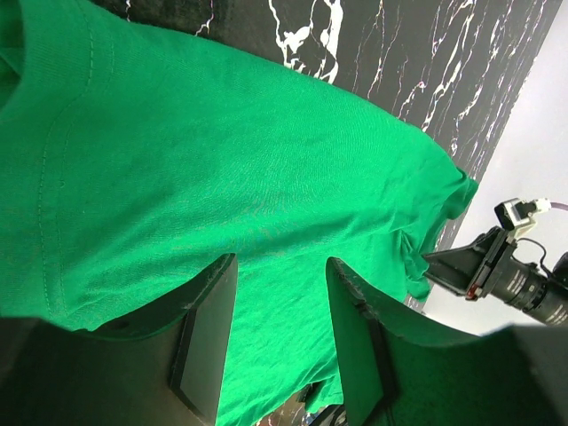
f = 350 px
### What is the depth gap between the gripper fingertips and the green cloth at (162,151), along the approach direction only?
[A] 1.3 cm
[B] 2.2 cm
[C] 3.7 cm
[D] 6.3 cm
[C] 3.7 cm

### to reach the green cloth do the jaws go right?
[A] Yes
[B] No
[B] No

